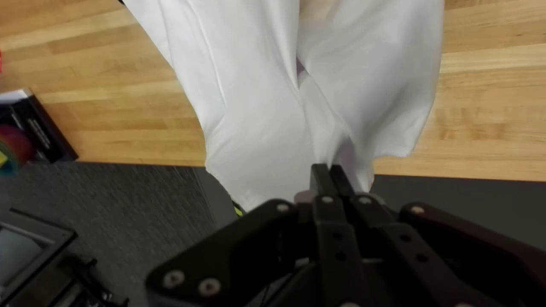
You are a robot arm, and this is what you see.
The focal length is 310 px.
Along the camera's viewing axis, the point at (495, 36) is 0.371 m out.
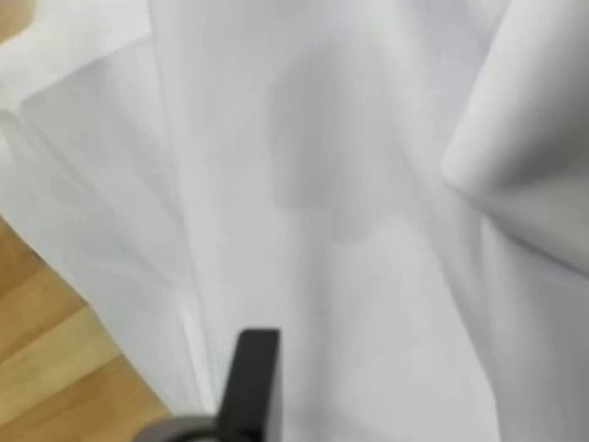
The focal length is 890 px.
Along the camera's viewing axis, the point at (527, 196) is 0.163 m out.
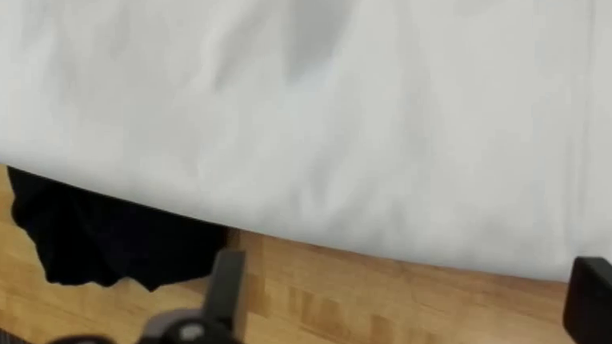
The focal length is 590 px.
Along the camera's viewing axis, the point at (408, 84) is 0.294 m out.
